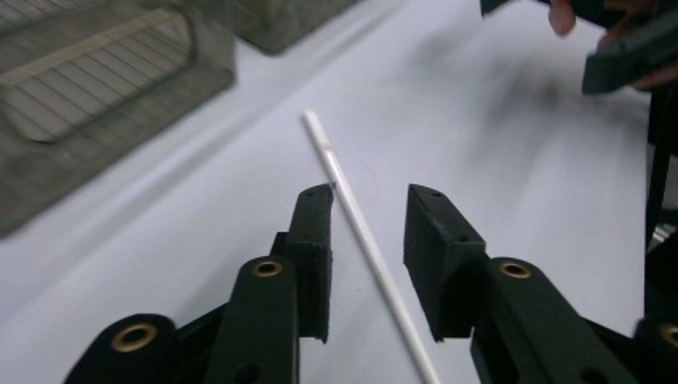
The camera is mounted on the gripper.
> From this vantage point, how far off is the spot at (498, 111) (inches)? A rough figure will do.
Around 10 inches.
> Using depth, how far is the white straw located at (360, 232) from the spot at (498, 111) (inches)? A rough figure will do.
The distance is about 6 inches.
> From the camera, how far is the white straw located at (360, 232) (inches)? A rough figure will do.
Roughly 7 inches.
> Next, the distance between the spot at (358, 181) and the spot at (99, 264). Measure in inches. A rough figure will do.
approx 5 inches
> Where along the depth axis is the spot at (303, 140), counting from the camera (inches)? A rough figure will do.
That's 8 inches.
> i need the depth for the spot at (514, 45)
Measure in inches. A rough figure will do.
I'd say 12 inches.
> depth check: the spot at (99, 264) vs the spot at (504, 308), which is farther
It's the spot at (99, 264).
> Assess if the spot at (358, 181) is at a larger distance from the camera than the spot at (382, 39).
No
